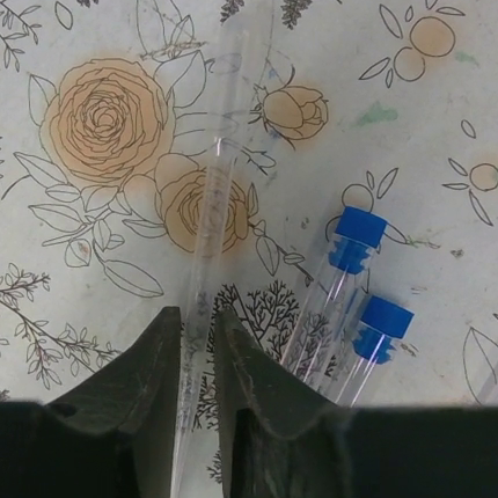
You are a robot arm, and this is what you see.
Operator: What's the physical length of the blue cap at (359,227)?
Robot: 2 cm
Operator: Teleop here, how wide is the blue cap at (359,227) so I can set the jaws?
Robot: 1 cm
Operator: Need depth of the blue cap at (359,227) from the camera.
Robot: 14 cm
